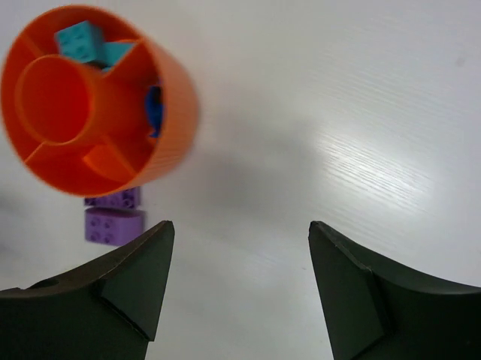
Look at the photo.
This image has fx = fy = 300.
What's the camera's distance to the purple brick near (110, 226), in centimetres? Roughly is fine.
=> approx. 30 centimetres
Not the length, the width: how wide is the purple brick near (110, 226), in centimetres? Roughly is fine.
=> approx. 4 centimetres
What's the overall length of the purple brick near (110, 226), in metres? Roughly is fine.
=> approx. 0.06 metres
